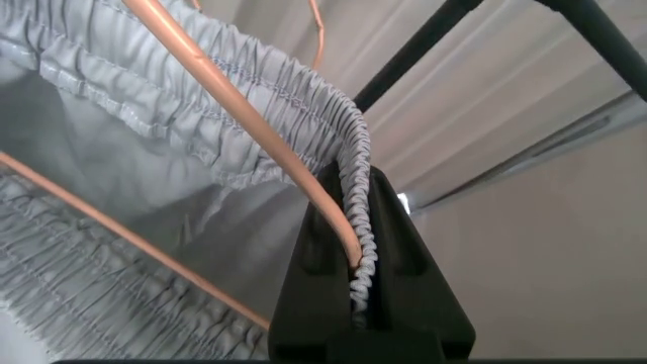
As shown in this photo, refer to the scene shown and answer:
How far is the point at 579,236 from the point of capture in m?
1.04

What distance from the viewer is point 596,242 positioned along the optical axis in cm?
99.7

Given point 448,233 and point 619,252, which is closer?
point 619,252

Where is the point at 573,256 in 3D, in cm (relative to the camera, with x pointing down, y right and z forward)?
(24.4, 80.4, 103.4)

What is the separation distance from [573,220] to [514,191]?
0.22 metres

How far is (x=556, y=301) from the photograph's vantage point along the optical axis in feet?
3.40

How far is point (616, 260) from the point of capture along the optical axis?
950 millimetres

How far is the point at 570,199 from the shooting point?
1.09 m

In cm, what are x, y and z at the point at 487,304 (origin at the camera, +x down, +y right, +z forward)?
(46.1, 61.1, 120.0)

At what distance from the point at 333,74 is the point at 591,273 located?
1.02 metres

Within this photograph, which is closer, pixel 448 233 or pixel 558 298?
pixel 558 298

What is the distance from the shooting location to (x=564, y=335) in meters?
1.00

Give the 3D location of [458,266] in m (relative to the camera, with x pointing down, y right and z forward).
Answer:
(0.352, 0.555, 1.330)

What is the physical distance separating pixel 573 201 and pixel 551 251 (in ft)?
0.59

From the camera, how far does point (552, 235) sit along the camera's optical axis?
1.10m

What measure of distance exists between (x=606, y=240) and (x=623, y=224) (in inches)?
2.46

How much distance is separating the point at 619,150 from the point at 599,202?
175mm

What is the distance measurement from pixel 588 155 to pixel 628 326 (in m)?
0.52

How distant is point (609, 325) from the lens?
0.93 meters

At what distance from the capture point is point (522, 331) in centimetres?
108.7
